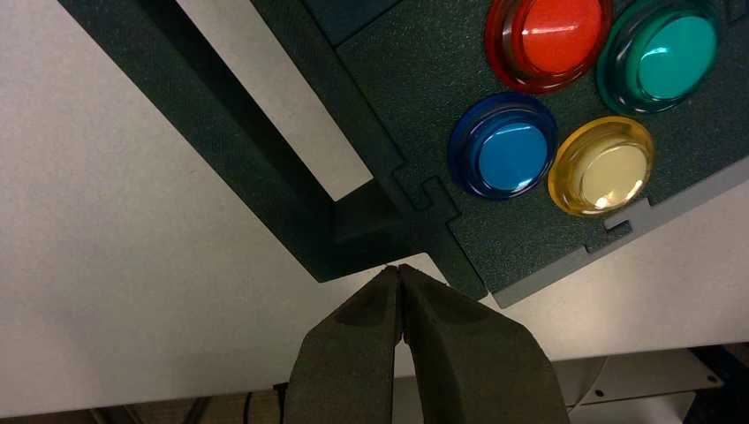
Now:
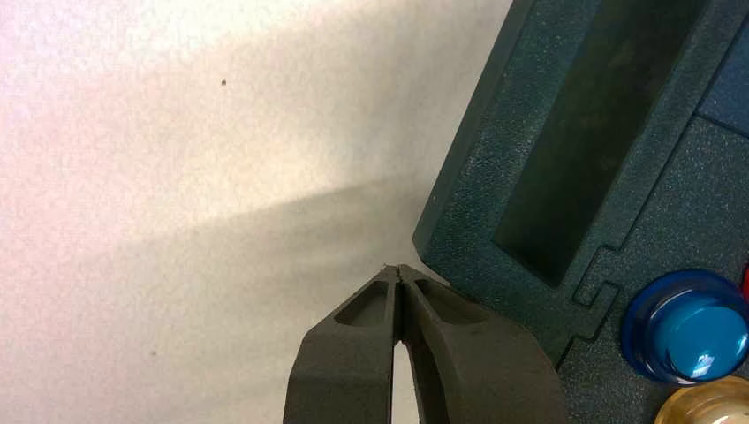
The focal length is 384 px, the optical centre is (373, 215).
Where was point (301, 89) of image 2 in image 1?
out of view
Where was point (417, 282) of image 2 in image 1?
on the gripper
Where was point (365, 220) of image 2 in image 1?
out of view
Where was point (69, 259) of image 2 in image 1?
out of view
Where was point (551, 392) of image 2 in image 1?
on the gripper
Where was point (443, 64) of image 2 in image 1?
out of view
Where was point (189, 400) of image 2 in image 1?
out of view
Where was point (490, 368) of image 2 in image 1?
on the gripper
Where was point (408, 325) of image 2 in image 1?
on the gripper
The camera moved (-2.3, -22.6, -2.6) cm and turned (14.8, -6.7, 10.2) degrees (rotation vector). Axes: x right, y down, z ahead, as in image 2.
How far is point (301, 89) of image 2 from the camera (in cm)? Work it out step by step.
Same point in image 1: out of view, so can't triangulate
Depth by eye ~ 17.0 cm
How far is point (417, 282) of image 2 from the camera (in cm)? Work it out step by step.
Same point in image 1: it moves with the camera, so can't triangulate
Depth by eye ~ 11.8 cm
